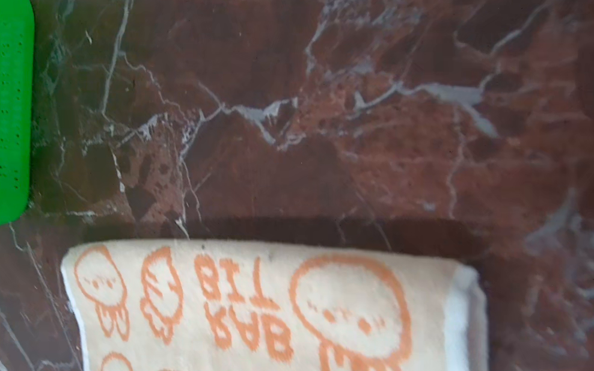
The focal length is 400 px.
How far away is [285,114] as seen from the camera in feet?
0.656

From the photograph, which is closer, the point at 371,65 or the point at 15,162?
the point at 371,65

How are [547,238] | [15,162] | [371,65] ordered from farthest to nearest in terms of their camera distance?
1. [15,162]
2. [371,65]
3. [547,238]

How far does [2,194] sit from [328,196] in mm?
288

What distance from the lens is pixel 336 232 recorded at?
18.9 cm

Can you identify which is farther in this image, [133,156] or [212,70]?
[133,156]

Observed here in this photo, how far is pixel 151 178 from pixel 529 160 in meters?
0.191

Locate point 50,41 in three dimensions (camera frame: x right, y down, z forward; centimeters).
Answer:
(-20.7, -11.6, 31.1)

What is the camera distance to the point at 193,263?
211mm

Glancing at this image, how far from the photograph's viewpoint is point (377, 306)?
6.16 inches

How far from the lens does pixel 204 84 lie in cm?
22.5

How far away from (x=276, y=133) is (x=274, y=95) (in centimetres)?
1.7

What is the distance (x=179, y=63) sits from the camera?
0.770ft

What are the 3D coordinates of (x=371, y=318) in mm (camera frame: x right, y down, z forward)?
(26, 46, 160)

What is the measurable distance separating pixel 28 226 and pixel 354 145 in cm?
32.3

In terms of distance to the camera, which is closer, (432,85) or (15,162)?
(432,85)

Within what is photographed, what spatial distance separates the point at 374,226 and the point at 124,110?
0.596 ft

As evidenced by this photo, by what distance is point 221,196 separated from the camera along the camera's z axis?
0.727 ft

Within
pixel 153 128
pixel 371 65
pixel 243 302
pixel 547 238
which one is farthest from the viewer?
pixel 153 128

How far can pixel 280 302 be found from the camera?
18.6 centimetres

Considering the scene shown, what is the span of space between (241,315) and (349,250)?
68 millimetres

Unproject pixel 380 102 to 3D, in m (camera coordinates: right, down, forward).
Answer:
(0.031, -0.031, 0.178)

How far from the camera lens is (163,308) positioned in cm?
23.6
